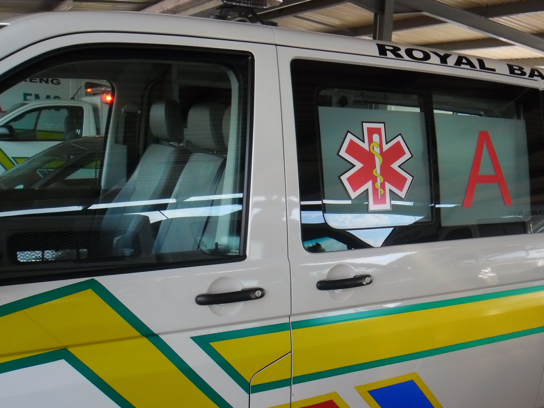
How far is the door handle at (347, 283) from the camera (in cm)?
201.9
